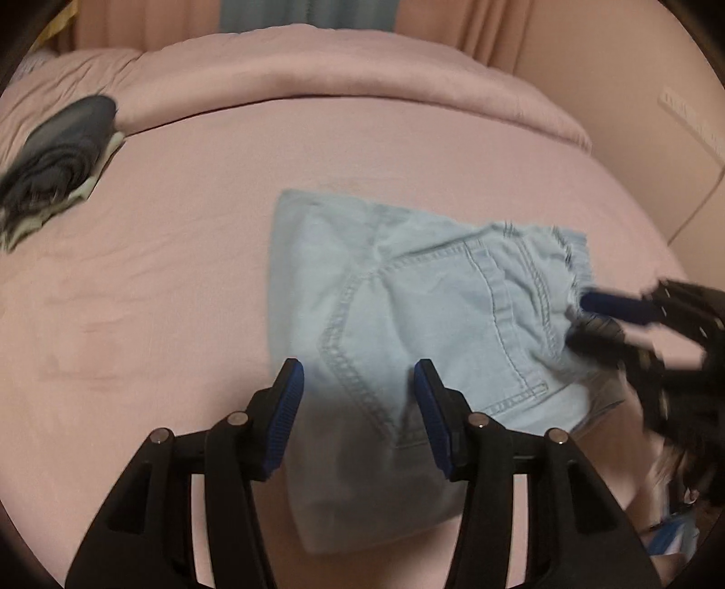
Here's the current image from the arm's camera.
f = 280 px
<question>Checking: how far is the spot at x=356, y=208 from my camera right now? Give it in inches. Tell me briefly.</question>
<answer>From the viewpoint of this photo, the spot at x=356, y=208 is 7.1 in away.</answer>
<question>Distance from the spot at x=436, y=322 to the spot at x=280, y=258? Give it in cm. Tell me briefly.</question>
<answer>The spot at x=280, y=258 and the spot at x=436, y=322 are 10.1 cm apart.</answer>
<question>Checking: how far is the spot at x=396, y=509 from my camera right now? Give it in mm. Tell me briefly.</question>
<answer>The spot at x=396, y=509 has a depth from the camera of 100 mm.</answer>
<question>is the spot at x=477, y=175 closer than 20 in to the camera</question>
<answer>Yes</answer>
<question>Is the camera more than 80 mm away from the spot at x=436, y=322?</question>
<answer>Yes</answer>
